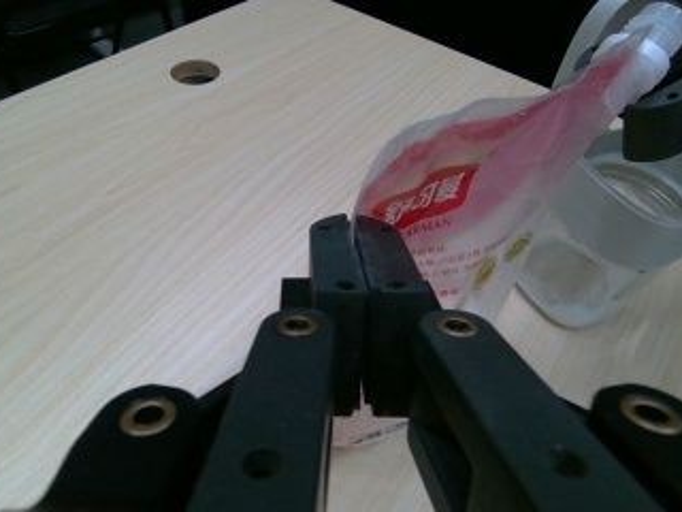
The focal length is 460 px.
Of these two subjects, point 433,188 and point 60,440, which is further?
point 60,440

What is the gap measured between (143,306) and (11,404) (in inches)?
3.32

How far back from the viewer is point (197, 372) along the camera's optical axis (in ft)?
0.848

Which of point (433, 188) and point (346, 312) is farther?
point (433, 188)

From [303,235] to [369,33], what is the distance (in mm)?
345

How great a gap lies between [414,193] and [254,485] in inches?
3.96

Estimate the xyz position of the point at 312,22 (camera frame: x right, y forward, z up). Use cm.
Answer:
(-3.6, 56.1, 28.6)

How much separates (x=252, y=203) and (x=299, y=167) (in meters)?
0.058

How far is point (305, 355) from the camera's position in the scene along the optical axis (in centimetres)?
6.9

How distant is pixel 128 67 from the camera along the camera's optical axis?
45.0cm

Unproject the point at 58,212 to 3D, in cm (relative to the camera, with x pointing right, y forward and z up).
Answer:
(-20.3, 32.0, 3.1)

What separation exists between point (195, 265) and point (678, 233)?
279mm

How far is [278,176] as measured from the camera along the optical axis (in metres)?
0.374

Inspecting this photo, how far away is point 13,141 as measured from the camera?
14.24 inches

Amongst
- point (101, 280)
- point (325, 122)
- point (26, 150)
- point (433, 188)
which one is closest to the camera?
point (433, 188)

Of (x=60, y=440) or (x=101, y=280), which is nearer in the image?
(x=60, y=440)

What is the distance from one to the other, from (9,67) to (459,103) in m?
0.977

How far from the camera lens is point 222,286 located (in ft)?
0.978

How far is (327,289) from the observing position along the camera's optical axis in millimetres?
86

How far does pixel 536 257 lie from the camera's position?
31.0 centimetres

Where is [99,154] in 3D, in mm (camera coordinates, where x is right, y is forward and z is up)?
(-197, 363, 82)

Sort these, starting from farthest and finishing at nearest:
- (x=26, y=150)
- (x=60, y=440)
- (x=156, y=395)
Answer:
(x=26, y=150)
(x=60, y=440)
(x=156, y=395)

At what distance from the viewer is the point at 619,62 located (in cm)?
14.1
